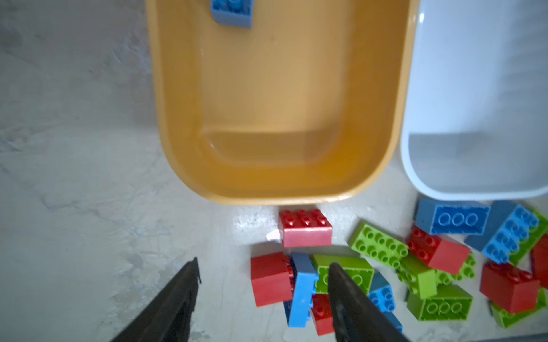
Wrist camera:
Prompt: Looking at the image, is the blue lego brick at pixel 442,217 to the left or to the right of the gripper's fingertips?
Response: right

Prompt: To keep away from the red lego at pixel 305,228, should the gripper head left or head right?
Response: left

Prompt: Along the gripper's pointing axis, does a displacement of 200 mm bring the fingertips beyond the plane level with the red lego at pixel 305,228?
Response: Yes

